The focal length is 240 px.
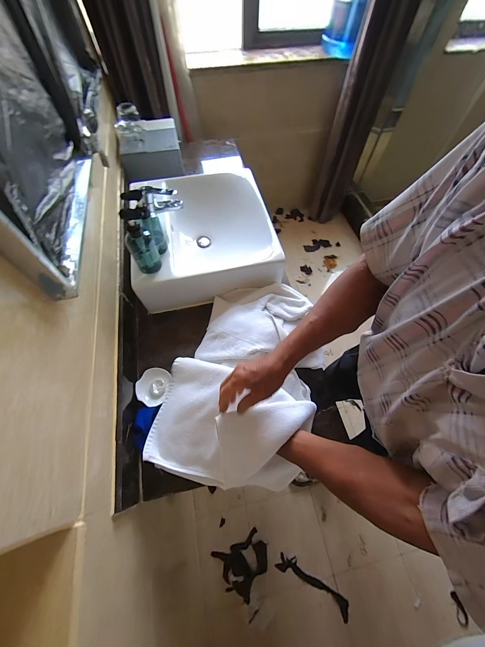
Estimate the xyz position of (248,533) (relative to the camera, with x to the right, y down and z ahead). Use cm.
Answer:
(2.6, 96.6, 111.9)

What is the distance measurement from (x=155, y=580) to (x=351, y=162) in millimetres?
2690

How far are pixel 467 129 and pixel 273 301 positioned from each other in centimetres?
200.6

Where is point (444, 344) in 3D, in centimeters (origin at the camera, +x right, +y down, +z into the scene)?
(20.0, 2.0, 24.2)

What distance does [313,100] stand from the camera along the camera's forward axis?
4.506ft

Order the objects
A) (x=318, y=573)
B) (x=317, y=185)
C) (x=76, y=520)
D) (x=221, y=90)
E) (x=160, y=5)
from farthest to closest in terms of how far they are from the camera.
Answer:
(x=317, y=185), (x=221, y=90), (x=318, y=573), (x=160, y=5), (x=76, y=520)

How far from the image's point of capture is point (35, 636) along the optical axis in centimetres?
32.8

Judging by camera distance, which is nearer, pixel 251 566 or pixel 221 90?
pixel 251 566

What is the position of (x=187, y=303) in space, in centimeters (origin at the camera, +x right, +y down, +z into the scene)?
(-17.8, -6.5, 78.3)

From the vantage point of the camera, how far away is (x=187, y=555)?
44.09 inches

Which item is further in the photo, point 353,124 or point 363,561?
point 353,124

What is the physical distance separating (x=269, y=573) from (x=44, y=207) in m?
1.529

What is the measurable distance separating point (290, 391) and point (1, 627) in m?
0.597

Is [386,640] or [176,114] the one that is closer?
[386,640]

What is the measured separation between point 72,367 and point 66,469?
0.560 feet

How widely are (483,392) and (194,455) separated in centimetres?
52.1

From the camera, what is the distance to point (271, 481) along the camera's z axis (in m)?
0.582

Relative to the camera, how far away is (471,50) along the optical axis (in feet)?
4.531

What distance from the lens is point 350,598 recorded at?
1064 mm

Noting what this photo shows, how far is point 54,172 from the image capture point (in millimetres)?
463

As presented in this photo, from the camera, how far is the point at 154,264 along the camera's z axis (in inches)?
26.95

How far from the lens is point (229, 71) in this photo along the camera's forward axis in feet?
3.814

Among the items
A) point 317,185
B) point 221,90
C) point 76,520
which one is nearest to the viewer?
point 76,520
